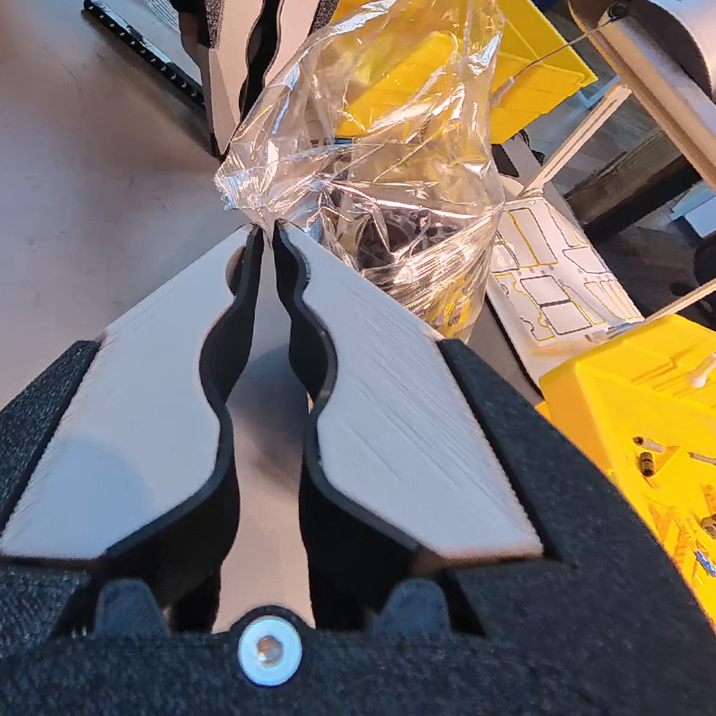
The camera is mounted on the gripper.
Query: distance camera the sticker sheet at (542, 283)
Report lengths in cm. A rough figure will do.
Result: 46cm.
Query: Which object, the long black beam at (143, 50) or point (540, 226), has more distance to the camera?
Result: Point (540, 226).
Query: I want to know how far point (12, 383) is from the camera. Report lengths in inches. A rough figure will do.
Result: 7in.
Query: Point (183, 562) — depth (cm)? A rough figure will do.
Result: 7cm.
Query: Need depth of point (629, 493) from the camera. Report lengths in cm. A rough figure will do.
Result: 31cm.
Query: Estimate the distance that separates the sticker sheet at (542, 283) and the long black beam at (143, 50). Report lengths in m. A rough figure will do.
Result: 0.34m.
